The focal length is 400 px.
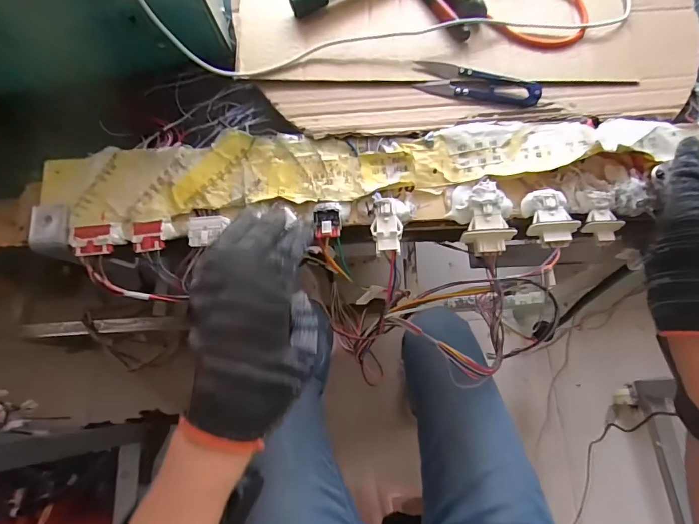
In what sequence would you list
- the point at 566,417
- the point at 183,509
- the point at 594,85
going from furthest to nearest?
1. the point at 566,417
2. the point at 594,85
3. the point at 183,509

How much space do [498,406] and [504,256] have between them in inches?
8.17

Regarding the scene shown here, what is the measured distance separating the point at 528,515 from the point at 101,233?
54.5 centimetres

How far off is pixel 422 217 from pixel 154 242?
0.227m

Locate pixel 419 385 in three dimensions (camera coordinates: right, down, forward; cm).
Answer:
(10.6, 18.4, 58.9)

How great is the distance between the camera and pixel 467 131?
351 mm

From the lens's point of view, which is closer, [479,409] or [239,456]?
[239,456]

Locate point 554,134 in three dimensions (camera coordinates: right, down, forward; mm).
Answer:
(188, -117, 345)

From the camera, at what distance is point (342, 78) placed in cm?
38.5

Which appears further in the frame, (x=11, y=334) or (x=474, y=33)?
(x=11, y=334)

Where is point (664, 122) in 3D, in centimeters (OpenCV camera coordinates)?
(29.5, -13.1, 34.3)

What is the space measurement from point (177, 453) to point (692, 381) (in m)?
0.360

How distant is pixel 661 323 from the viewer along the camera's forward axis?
27.1 cm

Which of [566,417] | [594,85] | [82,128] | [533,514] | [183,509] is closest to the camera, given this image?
[183,509]

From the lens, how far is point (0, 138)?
409mm

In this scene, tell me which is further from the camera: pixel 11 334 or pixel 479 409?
pixel 11 334

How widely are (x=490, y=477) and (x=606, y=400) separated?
28.09 inches

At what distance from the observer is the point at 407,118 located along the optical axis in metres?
0.365

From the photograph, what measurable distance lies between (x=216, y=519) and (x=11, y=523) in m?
0.925

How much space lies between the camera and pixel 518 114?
1.185ft

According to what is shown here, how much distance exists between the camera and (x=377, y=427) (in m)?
1.063

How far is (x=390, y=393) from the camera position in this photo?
3.547 ft

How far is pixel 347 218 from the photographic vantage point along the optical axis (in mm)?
347
